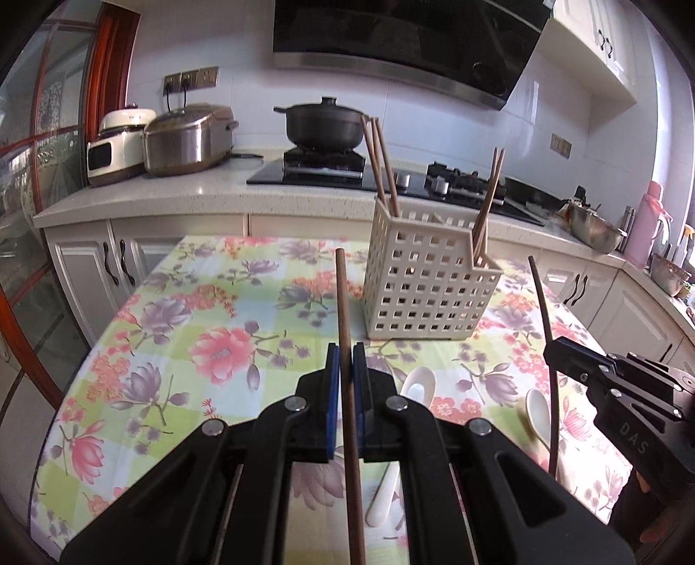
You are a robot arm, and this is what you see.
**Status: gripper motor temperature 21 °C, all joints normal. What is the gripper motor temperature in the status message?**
The gripper motor temperature is 21 °C.

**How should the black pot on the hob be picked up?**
By its side handles, keeping it level

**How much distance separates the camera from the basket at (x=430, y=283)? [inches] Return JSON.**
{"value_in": 10.6}

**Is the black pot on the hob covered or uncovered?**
Covered with a lid

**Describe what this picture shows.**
A kitchen seen from behind black gripper jaws, with chopsticks, white spoons and a holder on a flowery table, and pots and cookers on the counter behind.

